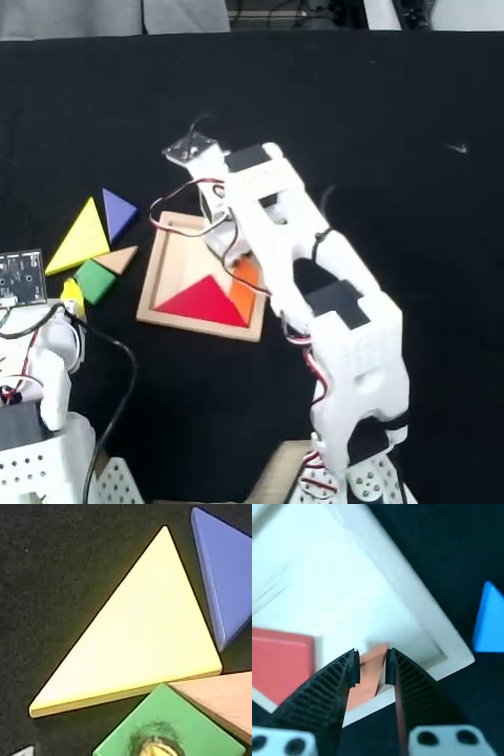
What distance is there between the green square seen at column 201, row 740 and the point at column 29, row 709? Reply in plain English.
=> Roughly 5.6 cm in a straight line.
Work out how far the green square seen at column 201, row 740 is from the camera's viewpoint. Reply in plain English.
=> Close to 17.0 cm.
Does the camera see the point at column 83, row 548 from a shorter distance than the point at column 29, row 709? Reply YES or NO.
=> NO.
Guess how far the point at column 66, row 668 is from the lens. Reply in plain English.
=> Looks like 18.2 cm.
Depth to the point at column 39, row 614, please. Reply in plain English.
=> About 20.3 cm.
